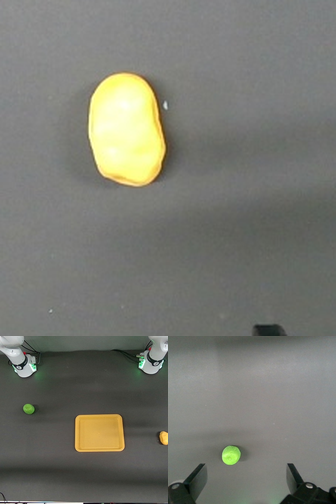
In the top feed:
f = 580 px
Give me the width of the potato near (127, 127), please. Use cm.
6.1 centimetres

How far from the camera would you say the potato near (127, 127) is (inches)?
17.5 inches

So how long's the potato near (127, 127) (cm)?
9.1 centimetres

